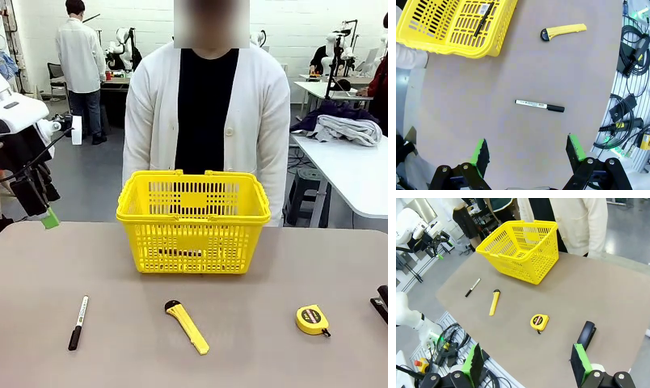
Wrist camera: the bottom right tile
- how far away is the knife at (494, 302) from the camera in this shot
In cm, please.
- Close to 78.8 centimeters.
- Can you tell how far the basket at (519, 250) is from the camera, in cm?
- I'd estimate 92.1 centimeters.
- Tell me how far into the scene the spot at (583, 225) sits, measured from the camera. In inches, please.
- The depth is 25.9 inches.
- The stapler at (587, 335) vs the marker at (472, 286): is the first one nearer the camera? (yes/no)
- yes
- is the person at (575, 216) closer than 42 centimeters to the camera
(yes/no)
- no
